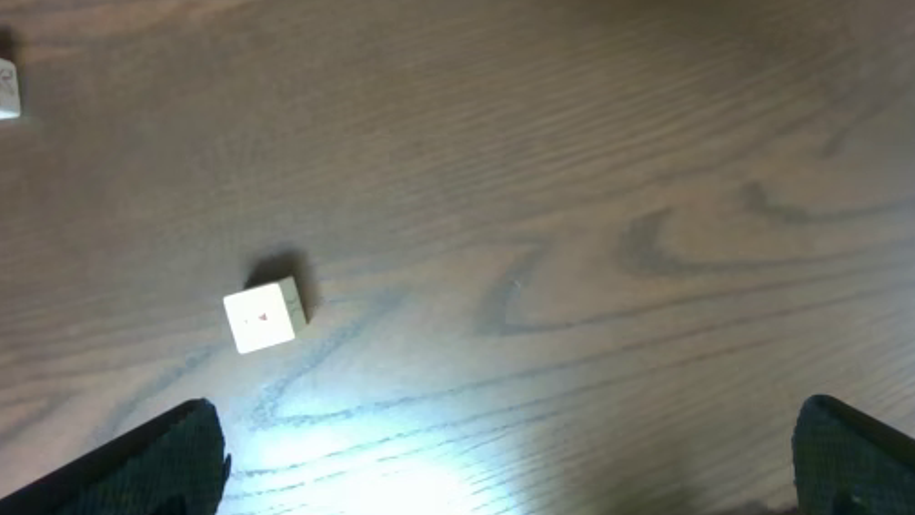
Would you mind estimating how wide the block located at column 264, row 310 is? Roughly is fine. Write numbers in words.
Answer:
Thirty-six millimetres.
